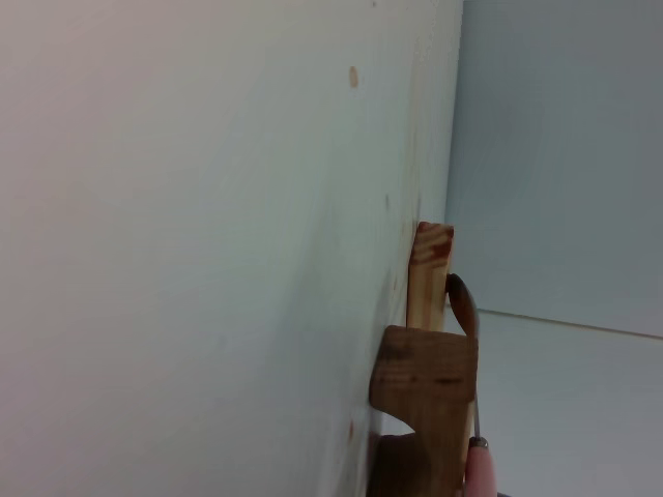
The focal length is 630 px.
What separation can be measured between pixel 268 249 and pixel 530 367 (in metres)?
0.564

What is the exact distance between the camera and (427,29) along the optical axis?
0.737 ft

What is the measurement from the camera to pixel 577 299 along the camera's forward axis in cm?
52.4

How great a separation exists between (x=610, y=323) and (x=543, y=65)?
0.792ft

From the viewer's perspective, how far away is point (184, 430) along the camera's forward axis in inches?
2.53

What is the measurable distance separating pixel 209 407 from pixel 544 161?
0.421 m

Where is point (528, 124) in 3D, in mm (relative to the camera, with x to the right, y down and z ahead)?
(139, -86, 433)

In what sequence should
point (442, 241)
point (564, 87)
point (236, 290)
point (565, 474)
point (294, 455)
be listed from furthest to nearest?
point (565, 474)
point (564, 87)
point (442, 241)
point (294, 455)
point (236, 290)

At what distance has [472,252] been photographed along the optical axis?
1.712 feet

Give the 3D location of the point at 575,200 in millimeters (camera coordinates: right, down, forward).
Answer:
(182, -37, 461)

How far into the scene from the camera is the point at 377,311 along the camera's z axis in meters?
0.185

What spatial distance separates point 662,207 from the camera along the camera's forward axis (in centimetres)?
44.5

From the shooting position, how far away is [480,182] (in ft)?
1.558

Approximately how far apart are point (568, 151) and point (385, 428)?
0.279m

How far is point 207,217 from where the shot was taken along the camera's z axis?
6.4 centimetres

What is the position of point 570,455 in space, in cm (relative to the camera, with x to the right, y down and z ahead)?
(26.1, 21.7, 67.7)

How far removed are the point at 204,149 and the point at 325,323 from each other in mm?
63

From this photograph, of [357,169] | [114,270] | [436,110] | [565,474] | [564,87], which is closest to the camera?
[114,270]

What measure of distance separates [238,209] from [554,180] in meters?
0.425

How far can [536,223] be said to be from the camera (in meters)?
0.484

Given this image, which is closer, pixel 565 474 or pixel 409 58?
pixel 409 58

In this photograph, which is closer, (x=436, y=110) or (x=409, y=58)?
(x=409, y=58)
